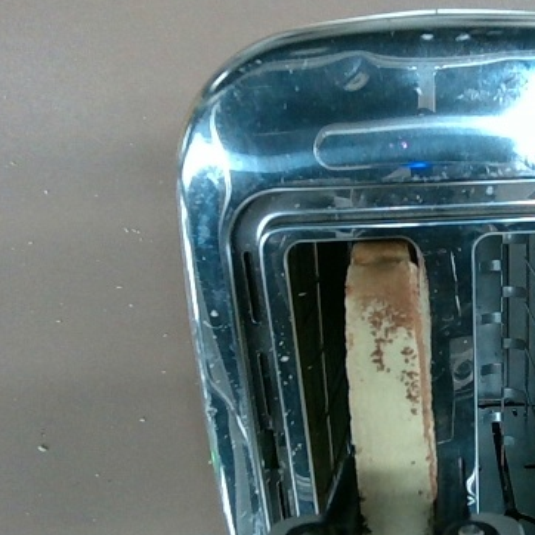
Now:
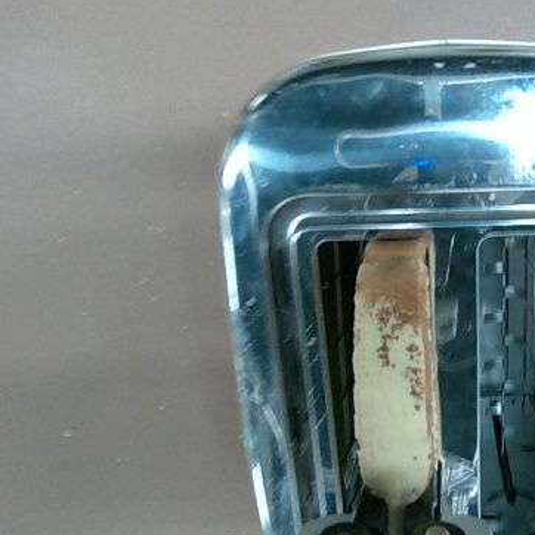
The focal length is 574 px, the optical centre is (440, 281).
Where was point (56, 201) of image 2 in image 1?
[25, 202]
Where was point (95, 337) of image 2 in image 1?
[69, 347]
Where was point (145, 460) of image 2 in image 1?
[125, 476]
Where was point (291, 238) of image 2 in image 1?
[260, 240]
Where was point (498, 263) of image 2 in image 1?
[496, 260]
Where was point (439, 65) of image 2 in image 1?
[427, 37]
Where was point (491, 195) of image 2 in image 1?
[488, 188]
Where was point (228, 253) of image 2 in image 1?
[189, 257]
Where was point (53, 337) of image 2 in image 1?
[25, 347]
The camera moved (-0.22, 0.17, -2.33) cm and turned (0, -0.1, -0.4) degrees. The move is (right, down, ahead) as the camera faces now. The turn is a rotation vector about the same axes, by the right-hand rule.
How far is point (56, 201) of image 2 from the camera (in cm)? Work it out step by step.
Match in image 1: (25, 202)
Lens distortion: too large to triangulate
Depth by eye: about 35.6 cm
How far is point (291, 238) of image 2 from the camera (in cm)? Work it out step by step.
Match in image 1: (260, 240)
Lens distortion: small
Corrected for the turn = (260, 240) rotated by (0, 0.1, 0.4) degrees = (261, 239)
Shift in x = 261 - 291 = -30 px
Pixels from centre = 261 - 440 = -179 px
Depth = (focal length * move right - pixels from centre * move ahead) / shift = (574 * (-0.22) - (-179) * (-2.33)) / (-30) = (-126.28 - 417.07) / (-30) = -543.35 / (-30) = 18.1 cm
